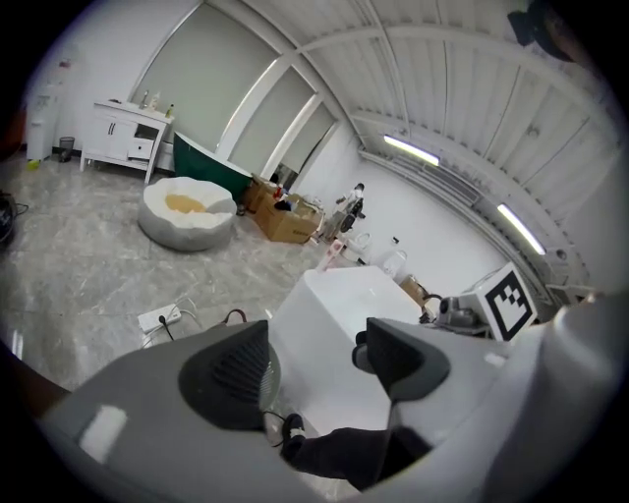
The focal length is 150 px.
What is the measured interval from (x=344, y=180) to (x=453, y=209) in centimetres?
295.9

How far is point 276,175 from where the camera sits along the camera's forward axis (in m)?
2.844

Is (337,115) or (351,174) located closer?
(337,115)

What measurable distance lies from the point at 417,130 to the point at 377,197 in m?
1.987

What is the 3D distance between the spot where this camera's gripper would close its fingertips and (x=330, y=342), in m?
0.476

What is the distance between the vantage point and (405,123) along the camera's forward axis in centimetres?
186.2

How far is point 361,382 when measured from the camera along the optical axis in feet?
1.321

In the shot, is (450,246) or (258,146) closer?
(258,146)

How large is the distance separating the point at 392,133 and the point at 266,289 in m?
3.603

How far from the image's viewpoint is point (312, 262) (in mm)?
2136

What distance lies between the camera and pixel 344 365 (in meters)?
0.446

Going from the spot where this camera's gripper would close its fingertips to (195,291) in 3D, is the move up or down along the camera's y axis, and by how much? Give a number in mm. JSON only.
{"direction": "down", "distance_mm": 210}

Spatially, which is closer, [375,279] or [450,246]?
[375,279]

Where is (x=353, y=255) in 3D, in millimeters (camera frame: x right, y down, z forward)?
(820, 160, 3437)

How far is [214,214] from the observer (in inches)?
43.30

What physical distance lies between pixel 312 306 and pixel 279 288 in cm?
81.4

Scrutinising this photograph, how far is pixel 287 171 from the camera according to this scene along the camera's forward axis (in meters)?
3.093

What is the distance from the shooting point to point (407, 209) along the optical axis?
10.714 feet

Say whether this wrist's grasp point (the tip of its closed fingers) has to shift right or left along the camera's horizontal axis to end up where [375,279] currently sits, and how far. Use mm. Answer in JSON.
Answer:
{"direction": "right", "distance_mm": 590}

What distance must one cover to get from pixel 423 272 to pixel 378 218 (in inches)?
67.71

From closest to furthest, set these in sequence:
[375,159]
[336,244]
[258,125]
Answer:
[336,244] → [258,125] → [375,159]

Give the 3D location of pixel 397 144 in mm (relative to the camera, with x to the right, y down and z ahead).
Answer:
(1520, -2016, 2306)

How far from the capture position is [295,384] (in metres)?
0.572

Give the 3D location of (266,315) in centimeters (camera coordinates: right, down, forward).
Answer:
(-36.6, 47.3, 96.3)

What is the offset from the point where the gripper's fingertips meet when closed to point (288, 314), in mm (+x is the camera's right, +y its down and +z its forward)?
(-144, 243, 516)

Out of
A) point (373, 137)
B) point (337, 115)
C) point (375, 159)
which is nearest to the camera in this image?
point (337, 115)

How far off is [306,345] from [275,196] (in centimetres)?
191.4
